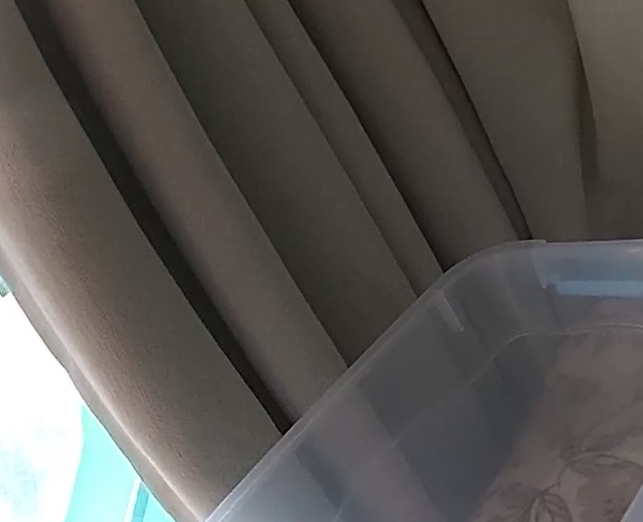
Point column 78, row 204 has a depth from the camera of 28.6 cm.
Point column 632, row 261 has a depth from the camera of 28.4 cm.
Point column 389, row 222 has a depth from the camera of 46.8 cm.
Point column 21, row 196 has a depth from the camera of 27.7 cm.
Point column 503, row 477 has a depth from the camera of 40.8 cm.
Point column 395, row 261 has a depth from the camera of 46.1 cm.
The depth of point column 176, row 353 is 31.2 cm.
